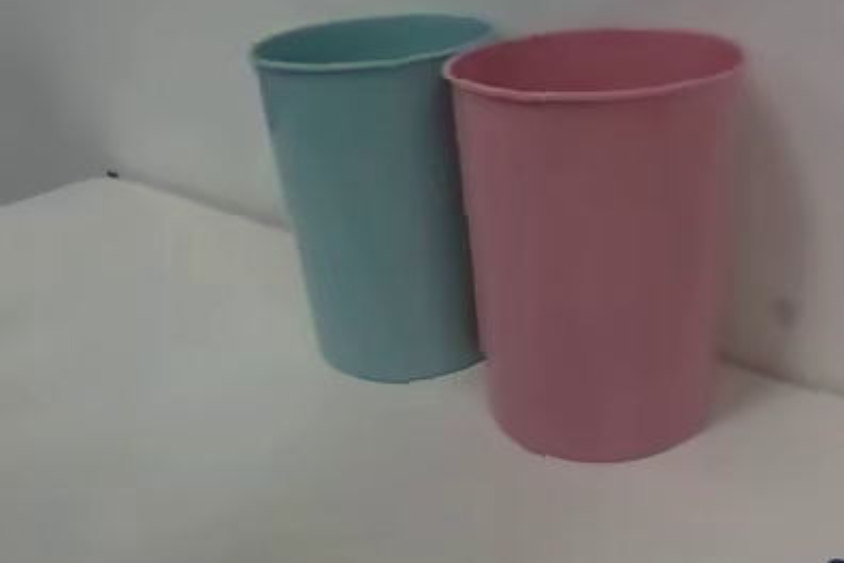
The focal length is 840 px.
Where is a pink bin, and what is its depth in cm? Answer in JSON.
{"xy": [604, 248], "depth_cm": 43.5}
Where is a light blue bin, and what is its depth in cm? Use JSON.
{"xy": [384, 205], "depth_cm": 52.7}
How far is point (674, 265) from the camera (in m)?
0.45
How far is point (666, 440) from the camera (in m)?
0.51
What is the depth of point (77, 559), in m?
0.46
